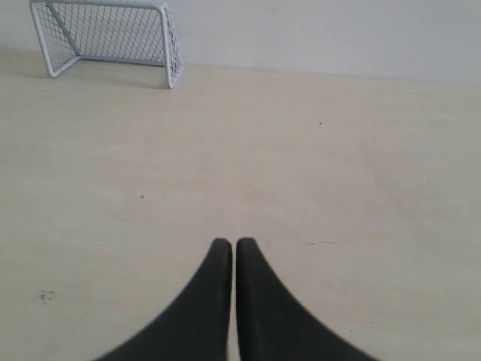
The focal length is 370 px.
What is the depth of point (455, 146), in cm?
48.0
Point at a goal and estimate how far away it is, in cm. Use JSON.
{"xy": [132, 31], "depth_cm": 62.2}
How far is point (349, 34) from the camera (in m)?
0.600
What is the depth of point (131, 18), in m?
0.606
